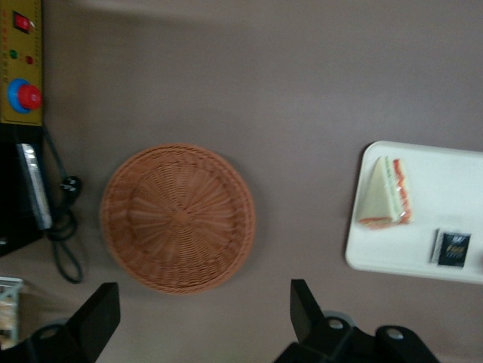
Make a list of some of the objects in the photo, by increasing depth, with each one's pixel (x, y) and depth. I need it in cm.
1. sandwich wedge: [386, 202], 54.4 cm
2. black yellow machine: [28, 212], 55.0 cm
3. white tray: [447, 184], 58.9 cm
4. round wicker basket: [179, 218], 59.7 cm
5. small black packet: [450, 247], 59.7 cm

